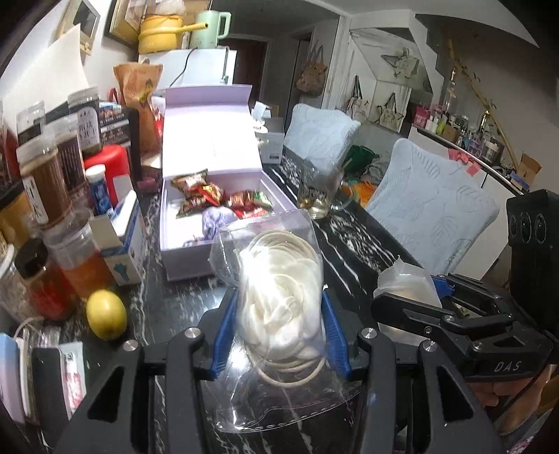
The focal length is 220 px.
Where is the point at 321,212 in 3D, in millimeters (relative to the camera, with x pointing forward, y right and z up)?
(445, 90, 50)

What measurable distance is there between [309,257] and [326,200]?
31.7cm

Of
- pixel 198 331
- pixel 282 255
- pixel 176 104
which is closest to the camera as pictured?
pixel 198 331

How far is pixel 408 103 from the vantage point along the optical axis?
1.983m

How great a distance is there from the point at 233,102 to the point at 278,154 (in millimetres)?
230

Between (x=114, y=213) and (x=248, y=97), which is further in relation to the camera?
(x=248, y=97)

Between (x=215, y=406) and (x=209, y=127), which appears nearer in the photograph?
(x=215, y=406)

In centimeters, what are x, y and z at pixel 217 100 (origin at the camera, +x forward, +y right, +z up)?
(46.6, -15.9, 35.6)

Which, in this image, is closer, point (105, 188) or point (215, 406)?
point (215, 406)

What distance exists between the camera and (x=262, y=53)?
2791 millimetres

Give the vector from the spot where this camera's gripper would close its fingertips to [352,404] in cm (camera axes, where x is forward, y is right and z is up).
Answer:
(4.4, 8.3, -15.3)

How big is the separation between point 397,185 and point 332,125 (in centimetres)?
38.0

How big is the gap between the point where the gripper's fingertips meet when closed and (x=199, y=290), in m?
0.183

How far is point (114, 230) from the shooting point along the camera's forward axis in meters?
0.198

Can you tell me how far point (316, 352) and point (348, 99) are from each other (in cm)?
234.5

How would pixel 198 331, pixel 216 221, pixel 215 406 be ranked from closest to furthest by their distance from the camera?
pixel 198 331 → pixel 215 406 → pixel 216 221

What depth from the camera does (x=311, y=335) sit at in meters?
0.095

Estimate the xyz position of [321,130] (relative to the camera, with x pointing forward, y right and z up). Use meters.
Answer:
(0.848, 0.188, 0.463)

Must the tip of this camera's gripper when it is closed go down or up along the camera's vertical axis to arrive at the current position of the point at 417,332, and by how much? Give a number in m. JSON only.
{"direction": "down", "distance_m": 0.018}

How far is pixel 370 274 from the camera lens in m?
0.344

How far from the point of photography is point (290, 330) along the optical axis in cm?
9.3

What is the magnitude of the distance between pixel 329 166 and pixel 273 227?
13.81 inches

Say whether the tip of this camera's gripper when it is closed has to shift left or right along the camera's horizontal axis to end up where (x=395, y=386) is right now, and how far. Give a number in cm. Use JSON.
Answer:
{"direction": "right", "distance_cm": 3.6}

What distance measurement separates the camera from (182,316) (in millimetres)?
237

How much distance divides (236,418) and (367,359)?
179mm

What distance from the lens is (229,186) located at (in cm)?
46.2

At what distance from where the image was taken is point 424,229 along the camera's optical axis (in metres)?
0.569
